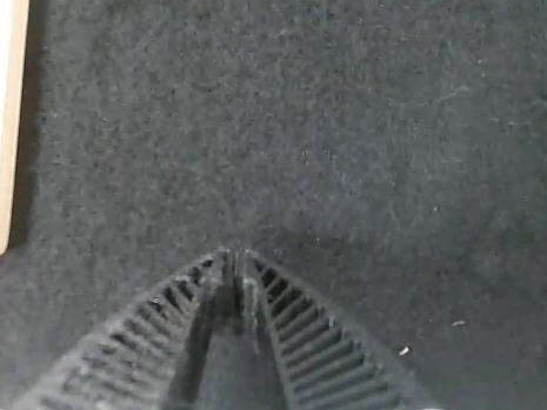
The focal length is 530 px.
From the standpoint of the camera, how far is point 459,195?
14.0 centimetres

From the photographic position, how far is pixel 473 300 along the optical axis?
0.138m

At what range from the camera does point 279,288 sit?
115mm

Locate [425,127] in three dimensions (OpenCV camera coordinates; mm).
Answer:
(40, -20, 140)

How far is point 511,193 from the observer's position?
0.458ft

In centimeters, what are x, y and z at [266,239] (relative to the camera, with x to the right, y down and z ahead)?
(-0.2, 0.9, 13.9)

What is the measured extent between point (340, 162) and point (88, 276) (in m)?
0.072

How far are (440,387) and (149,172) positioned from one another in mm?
92

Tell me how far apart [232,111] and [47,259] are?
0.202ft

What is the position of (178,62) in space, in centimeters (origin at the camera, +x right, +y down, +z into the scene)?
(-2.5, -3.8, 14.1)

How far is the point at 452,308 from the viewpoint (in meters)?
0.138

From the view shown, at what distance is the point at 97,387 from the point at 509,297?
0.103 metres

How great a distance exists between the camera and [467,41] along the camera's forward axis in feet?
0.463

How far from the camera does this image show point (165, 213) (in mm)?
140

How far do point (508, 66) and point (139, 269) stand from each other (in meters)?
0.110

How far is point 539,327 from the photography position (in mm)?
138

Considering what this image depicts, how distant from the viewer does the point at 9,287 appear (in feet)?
0.455

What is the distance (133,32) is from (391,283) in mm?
95
